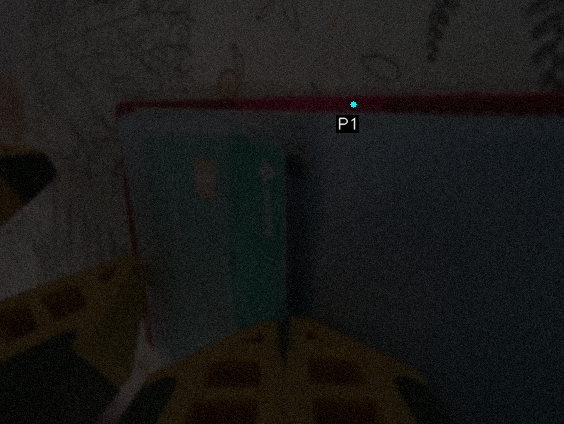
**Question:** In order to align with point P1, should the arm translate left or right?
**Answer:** right

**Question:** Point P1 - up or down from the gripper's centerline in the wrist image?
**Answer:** up

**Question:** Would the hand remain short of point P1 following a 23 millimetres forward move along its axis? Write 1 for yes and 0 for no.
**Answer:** 0

